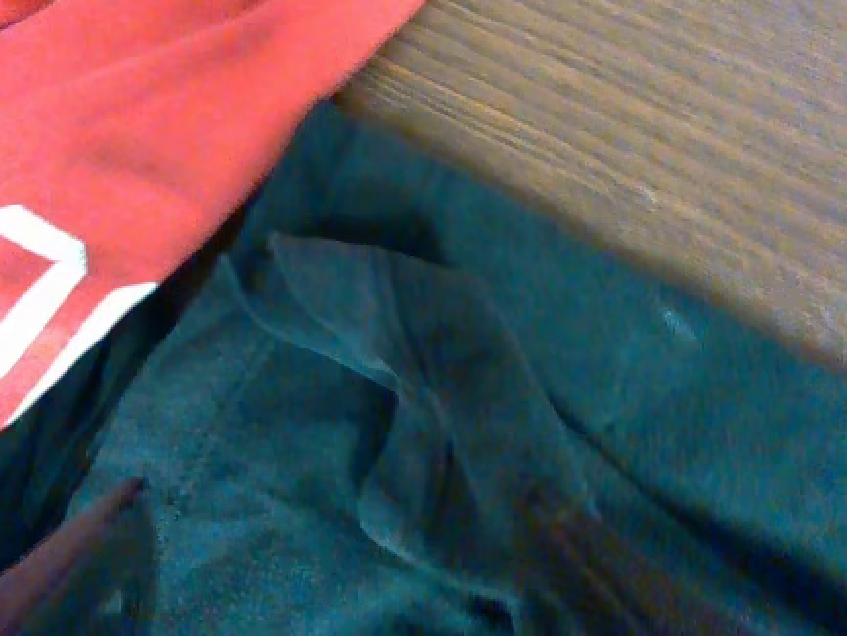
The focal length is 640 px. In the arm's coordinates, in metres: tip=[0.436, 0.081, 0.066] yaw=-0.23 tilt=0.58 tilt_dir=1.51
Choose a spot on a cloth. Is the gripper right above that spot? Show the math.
Cloth: at (425, 372)
Spot straight below the gripper: (356, 458)
Error right in the picture: about 0.015 m
Error up in the picture: about 0.020 m
Picture right, in the arm's axes = (cos(yaw), sin(yaw)) = (cos(-0.23), sin(-0.23)) = (0.974, -0.228)
Picture up, in the arm's axes = (-sin(yaw), cos(yaw)) = (0.228, 0.974)
Move = error right * picture right + error up * picture up = 0.015 * (0.974, -0.228) + 0.020 * (0.228, 0.974) = (0.019, 0.016) m
Target = tip + move = (0.436, 0.081) + (0.019, 0.016) = (0.455, 0.097) m
Distance to move = sqrt(0.019^2 + 0.016^2) = 0.025 m
Lined up (within 0.02 m)? 0.025 >= 0.02, so no
